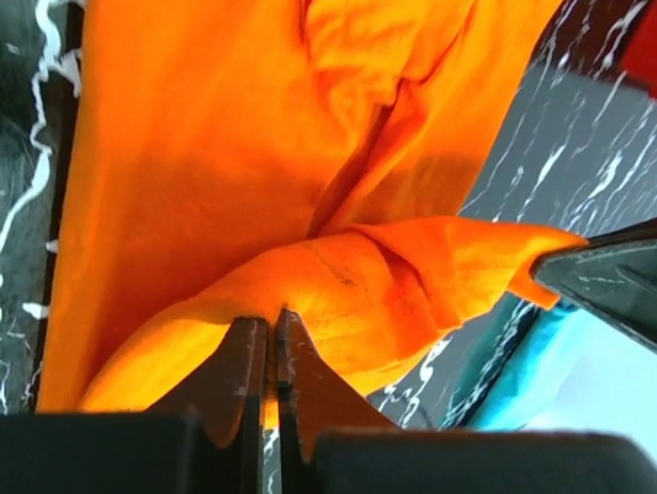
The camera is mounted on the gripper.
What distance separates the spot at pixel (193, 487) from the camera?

3.6 cm

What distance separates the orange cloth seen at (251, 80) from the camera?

17.0 cm

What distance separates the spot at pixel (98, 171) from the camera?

15.0 cm

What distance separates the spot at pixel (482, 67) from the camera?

24.1 cm

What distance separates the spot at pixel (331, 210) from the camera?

22.8 cm

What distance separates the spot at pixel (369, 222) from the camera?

24.3 cm

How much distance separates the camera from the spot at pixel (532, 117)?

32.8 cm

